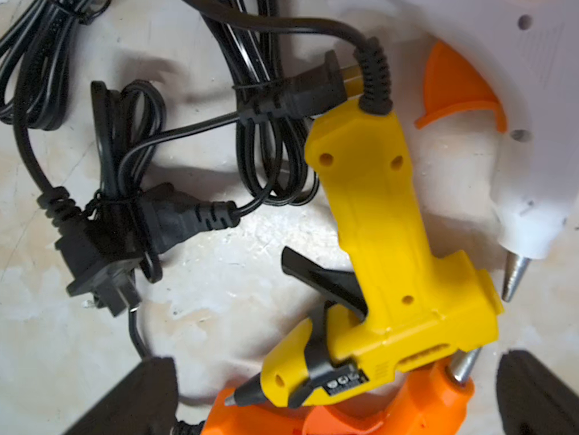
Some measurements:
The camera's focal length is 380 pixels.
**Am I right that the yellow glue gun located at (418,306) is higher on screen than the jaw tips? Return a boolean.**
True.

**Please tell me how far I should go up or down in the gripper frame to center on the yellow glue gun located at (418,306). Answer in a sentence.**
The gripper's vertical error to the yellow glue gun located at (418,306), expressed in its own frame, is 2.5cm down.

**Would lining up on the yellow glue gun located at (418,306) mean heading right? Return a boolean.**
true

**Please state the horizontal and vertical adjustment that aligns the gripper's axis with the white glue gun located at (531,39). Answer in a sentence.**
The sideways and vertical offset from the gripper's axis to the white glue gun located at (531,39) is 6.8cm right and 6.5cm up.

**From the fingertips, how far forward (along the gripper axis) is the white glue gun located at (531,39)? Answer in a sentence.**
Along the tool axis, the white glue gun located at (531,39) sits beyond the tool tip by 7.5cm.

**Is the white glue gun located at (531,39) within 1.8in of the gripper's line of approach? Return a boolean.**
false

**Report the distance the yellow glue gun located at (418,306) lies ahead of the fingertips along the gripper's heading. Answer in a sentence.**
In the pointing direction, the distance still to close between the jaws and the yellow glue gun located at (418,306) is 5.0cm.

